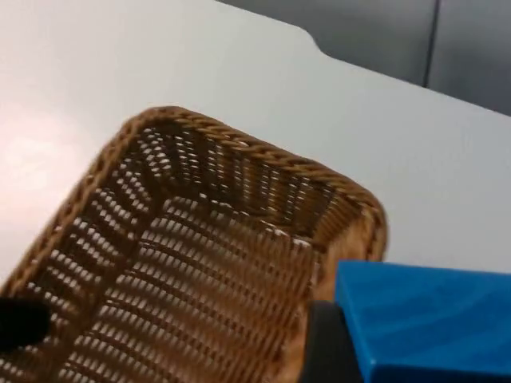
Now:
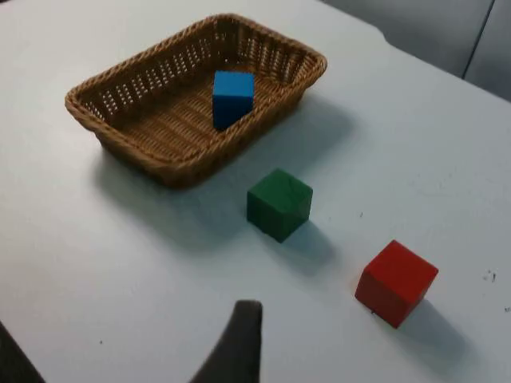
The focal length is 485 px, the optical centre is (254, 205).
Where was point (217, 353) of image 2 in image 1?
on the gripper
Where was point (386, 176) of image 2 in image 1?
hidden
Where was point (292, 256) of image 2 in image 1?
out of view
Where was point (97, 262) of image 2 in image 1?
out of view
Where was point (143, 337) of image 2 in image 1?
out of view
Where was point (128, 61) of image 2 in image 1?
out of view
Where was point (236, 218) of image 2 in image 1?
out of view
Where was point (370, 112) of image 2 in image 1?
hidden
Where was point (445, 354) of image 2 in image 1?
out of view
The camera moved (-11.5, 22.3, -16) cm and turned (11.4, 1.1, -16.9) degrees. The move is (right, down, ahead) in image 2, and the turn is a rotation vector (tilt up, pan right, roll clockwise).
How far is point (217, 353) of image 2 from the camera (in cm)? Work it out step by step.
Same point in image 1: it moves with the camera, so can't triangulate
Depth by eye ≈ 8.9 cm
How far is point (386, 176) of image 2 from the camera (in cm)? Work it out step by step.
Same point in image 1: hidden, so can't triangulate
Depth by eye ≈ 59.4 cm
